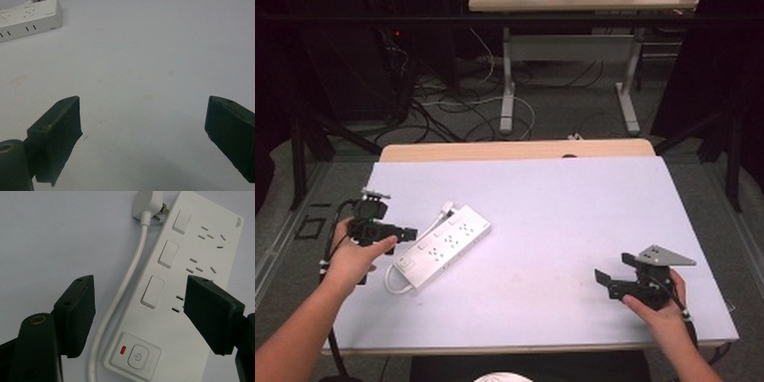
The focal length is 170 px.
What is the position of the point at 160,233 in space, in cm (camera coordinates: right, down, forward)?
(3.4, -5.5, 17.9)

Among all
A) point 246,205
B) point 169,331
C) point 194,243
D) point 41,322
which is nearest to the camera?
point 41,322

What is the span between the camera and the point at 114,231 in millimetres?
199

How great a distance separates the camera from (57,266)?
0.584 ft

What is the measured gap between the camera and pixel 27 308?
6.42 inches

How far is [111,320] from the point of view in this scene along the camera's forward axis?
0.172m

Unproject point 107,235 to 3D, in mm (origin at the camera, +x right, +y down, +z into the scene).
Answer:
(-23, -58, 196)

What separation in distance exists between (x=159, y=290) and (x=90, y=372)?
0.095m

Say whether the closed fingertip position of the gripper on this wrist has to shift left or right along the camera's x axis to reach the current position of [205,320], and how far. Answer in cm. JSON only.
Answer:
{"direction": "right", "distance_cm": 2.9}

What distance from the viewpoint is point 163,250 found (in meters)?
0.172

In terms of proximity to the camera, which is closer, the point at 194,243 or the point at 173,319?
the point at 173,319

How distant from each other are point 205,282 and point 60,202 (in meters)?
0.184

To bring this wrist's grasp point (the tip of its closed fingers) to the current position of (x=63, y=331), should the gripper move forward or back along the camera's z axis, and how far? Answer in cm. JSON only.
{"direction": "back", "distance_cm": 3.8}

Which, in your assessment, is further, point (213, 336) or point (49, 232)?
point (49, 232)

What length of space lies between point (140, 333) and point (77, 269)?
0.092 metres

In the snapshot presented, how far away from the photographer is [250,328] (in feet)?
0.220

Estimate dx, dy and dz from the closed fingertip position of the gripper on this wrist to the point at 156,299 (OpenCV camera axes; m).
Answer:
(0.016, 0.010, 0.046)

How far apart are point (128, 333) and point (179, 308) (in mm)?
52

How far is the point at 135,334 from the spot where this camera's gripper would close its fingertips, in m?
0.054

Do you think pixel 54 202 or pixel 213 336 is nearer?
pixel 213 336

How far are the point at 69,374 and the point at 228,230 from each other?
22.2cm

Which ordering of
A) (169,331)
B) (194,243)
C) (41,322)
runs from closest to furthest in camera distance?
(41,322) < (169,331) < (194,243)

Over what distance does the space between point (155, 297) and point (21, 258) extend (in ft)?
0.458

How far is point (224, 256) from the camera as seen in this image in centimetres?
18.3

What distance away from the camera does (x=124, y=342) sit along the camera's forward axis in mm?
144

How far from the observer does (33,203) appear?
0.191 metres

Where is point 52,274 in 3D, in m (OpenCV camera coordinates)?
(-0.076, -0.012, 0.175)
